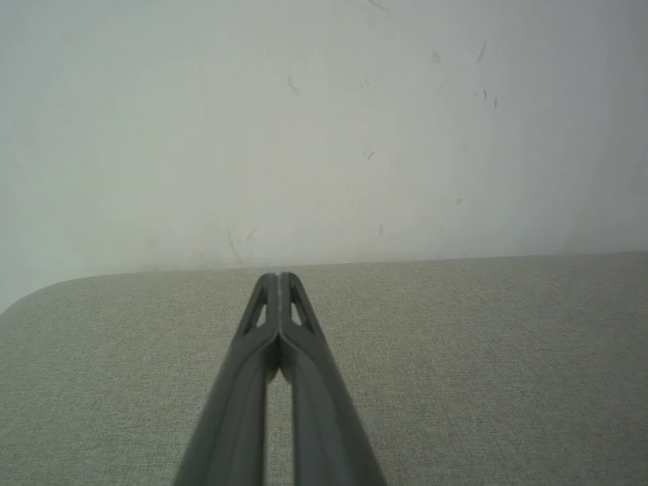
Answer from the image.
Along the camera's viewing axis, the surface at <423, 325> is 33.4 cm out.
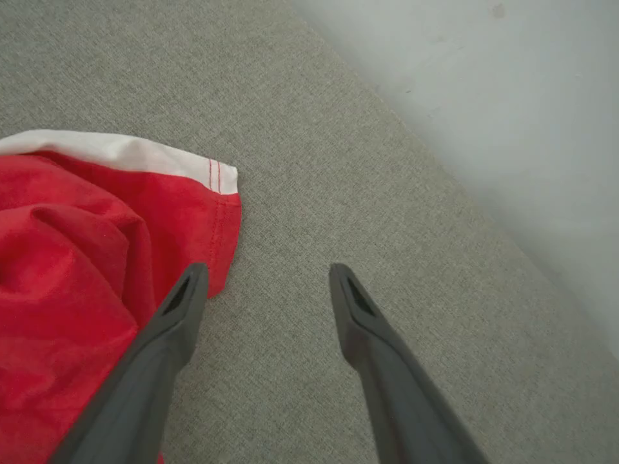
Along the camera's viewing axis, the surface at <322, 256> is 20.9 cm out.
